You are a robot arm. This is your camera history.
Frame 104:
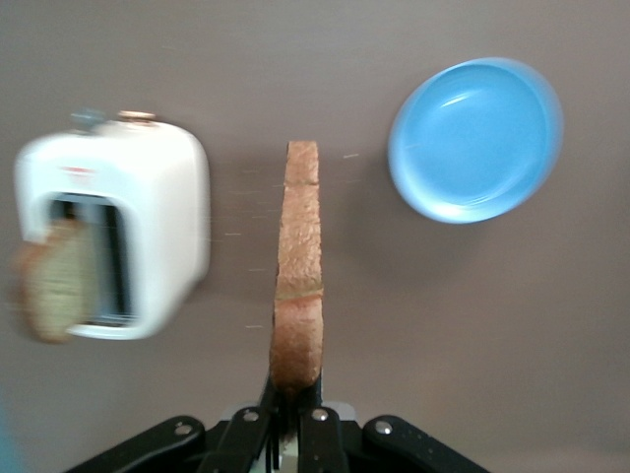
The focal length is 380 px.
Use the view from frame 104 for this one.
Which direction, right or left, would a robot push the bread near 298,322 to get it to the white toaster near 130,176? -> Left
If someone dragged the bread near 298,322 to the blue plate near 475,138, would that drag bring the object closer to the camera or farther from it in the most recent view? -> Farther
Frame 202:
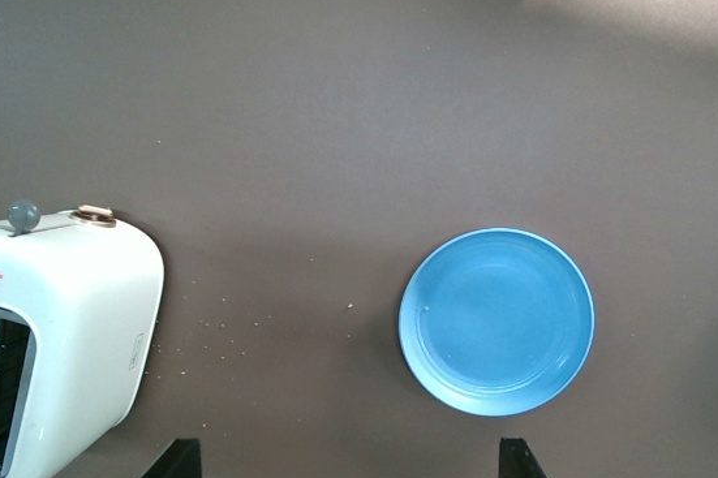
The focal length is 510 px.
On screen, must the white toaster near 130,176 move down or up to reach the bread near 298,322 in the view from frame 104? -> Down
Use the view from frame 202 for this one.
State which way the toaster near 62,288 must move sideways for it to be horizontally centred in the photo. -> Right
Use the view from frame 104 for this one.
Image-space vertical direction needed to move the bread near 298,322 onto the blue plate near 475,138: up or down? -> Up
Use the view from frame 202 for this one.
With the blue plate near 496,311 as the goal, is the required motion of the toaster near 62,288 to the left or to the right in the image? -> Right
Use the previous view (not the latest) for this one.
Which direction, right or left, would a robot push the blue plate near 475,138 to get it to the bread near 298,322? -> Left
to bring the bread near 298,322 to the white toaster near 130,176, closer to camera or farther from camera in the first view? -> Farther
